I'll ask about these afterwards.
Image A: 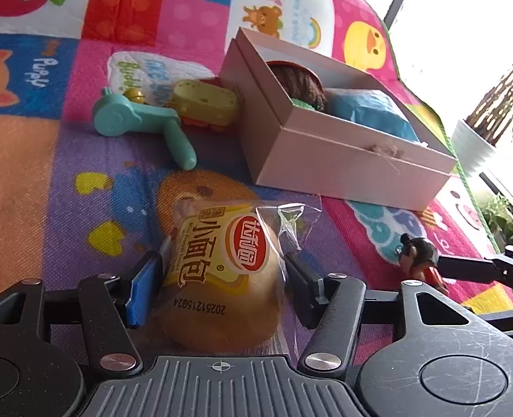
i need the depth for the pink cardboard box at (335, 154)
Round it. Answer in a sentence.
I'd estimate 10 in.
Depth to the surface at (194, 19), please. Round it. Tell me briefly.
16 in from the camera.
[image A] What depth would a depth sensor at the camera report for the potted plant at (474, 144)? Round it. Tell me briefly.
60 in from the camera.
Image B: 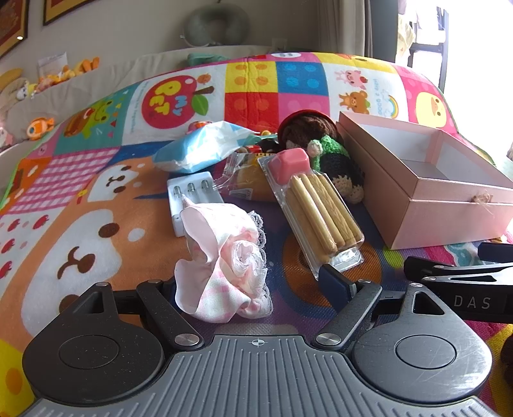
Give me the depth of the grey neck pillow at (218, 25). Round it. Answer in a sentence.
Its depth is about 35 in.
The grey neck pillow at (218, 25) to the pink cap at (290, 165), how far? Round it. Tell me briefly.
Estimated: 45 in.
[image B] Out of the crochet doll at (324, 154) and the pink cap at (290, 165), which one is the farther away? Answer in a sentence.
The more distant is the crochet doll.
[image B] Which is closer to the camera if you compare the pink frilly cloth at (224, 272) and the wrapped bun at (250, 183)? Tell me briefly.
Looks like the pink frilly cloth.
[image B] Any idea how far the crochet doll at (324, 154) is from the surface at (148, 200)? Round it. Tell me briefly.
Roughly 7 in.
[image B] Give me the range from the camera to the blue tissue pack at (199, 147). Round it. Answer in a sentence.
Its depth is about 9 in.
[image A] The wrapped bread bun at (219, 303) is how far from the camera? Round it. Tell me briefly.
Close to 5 in.
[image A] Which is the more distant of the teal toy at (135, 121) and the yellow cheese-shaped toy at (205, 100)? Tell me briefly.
Looks like the yellow cheese-shaped toy.
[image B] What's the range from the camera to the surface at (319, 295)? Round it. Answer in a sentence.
I'd say 6 in.
